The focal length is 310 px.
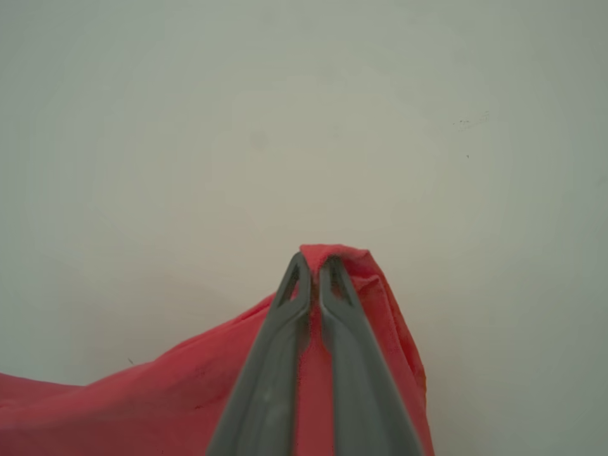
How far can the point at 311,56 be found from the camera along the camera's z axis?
0.796 ft

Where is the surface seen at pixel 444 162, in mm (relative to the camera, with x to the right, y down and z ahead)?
(111, -52, 241)

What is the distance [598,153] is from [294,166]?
230mm

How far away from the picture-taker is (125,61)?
29.9 centimetres

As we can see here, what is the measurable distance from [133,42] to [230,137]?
12.3 cm

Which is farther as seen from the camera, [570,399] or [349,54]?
[570,399]

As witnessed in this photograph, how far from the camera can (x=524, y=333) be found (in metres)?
0.282

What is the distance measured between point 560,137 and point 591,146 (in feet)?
0.074

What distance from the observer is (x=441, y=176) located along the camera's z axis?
0.249 meters

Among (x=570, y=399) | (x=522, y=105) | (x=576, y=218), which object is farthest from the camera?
(x=570, y=399)

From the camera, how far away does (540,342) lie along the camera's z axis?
278 millimetres

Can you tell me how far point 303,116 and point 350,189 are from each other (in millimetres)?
72

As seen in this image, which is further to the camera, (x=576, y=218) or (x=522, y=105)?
(x=576, y=218)

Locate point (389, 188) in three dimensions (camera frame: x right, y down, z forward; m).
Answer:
(0.075, -0.035, 0.268)

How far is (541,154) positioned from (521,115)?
3.3 centimetres

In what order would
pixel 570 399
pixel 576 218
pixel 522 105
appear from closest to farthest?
pixel 522 105
pixel 576 218
pixel 570 399

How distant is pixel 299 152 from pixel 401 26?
11.7 centimetres

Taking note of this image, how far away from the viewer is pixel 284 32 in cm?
24.8

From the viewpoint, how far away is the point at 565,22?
19.8 centimetres

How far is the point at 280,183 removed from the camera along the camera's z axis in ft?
0.954

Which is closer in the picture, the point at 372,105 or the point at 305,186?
the point at 372,105

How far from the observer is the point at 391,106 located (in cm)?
23.5

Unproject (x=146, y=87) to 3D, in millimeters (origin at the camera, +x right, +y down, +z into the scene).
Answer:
(-138, -124, 291)
